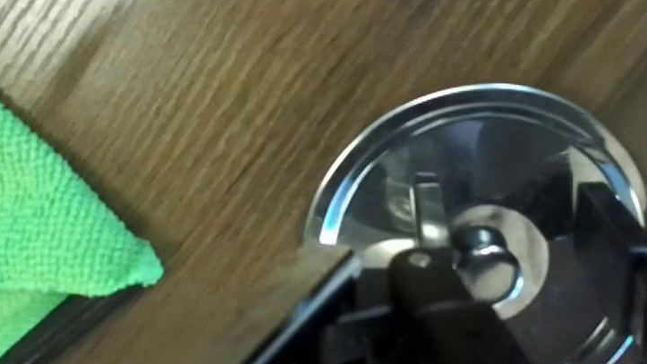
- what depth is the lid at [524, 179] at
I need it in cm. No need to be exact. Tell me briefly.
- The lid at [524, 179] lies at roughly 17 cm from the camera.
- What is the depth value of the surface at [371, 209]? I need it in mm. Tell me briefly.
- The estimated depth of the surface at [371, 209] from the camera is 178 mm.
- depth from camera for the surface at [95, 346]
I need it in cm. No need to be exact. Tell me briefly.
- The z-distance from the camera to the surface at [95, 346] is 20 cm.
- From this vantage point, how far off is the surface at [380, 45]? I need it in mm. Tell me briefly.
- In camera coordinates, the surface at [380, 45] has a depth of 172 mm.
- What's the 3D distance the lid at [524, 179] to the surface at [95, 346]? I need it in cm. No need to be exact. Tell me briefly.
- distance from the lid at [524, 179] to the surface at [95, 346] is roughly 13 cm
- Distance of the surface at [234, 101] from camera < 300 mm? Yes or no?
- Yes.
